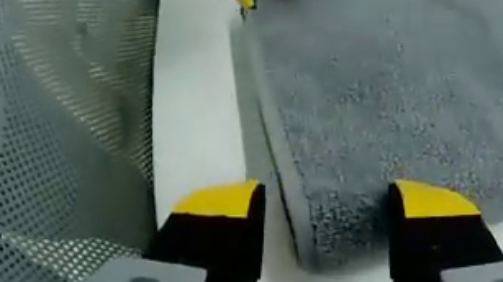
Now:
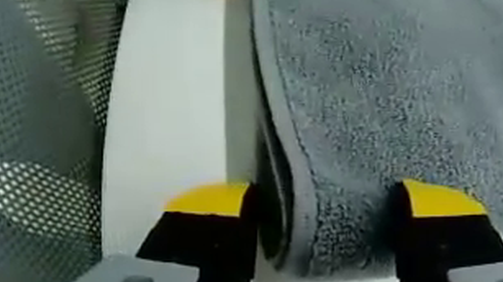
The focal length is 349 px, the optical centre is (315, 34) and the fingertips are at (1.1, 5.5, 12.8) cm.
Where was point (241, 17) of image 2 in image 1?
[245, 73]
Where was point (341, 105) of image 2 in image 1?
[339, 126]
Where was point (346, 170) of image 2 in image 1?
[348, 177]
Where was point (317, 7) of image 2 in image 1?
[306, 53]
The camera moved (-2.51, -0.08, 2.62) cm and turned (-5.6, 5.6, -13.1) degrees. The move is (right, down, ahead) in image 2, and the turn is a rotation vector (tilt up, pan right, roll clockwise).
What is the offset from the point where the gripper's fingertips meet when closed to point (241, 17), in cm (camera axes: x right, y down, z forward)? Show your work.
In image 1: (245, 73)
Lens distortion: small
Without the rotation = (245, 73) rotated by (5.6, -5.6, 13.1) degrees = (206, 18)
Disparity in x = 206 - 241 = -35 px
Pixels from centre = 206 - 315 = -109 px
Depth = (focal length · move right - pixels from centre · move ahead) / disparity = (349 · (-2.51) - (-109) · 2.62) / (-35) = (-875.99 - (-285.58)) / (-35) = -590.41 / (-35) = 16.9 cm
Right of the camera = (x - centre x) · depth / focal length = (241 - 315) · 16.9 / 349 = -3.6 cm
Down from the camera = (y - centre y) · depth / focal length = (17 - 34) · 16.9 / 349 = -0.8 cm
From the fingertips = (right, down, depth) - fingertips = (-3.6, -0.8, 16.9) - (1.1, 5.5, 12.8) = (-4.7, -6.3, 4.1) cm
Is that point where the fingertips would close? no
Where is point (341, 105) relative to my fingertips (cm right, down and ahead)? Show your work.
In image 1: (339, 126)
Lens distortion: small
Without the rotation = (339, 126) rotated by (5.6, -5.6, 13.1) degrees = (288, 90)
Disparity in x = 288 - 341 = -53 px
Pixels from centre = 288 - 315 = -27 px
Depth = (focal length · move right - pixels from centre · move ahead) / disparity = (349 · (-2.51) - (-27) · 2.62) / (-53) = (-875.99 - (-70.74)) / (-53) = -805.25 / (-53) = 15.2 cm
Right of the camera = (x - centre x) · depth / focal length = (341 - 315) · 15.2 / 349 = 1.1 cm
Down from the camera = (y - centre y) · depth / focal length = (105 - 34) · 15.2 / 349 = 3.1 cm
From the fingertips = (right, down, depth) - fingertips = (1.1, 3.1, 15.2) - (1.1, 5.5, 12.8) = (0.0, -2.4, 2.4) cm
Is that point where the fingertips would close? no
